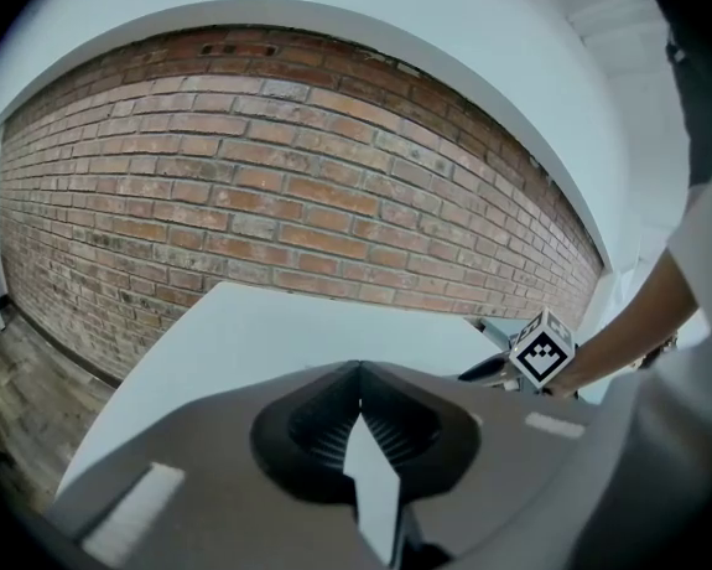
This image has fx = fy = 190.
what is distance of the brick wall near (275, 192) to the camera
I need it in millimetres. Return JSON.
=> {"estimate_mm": 394}
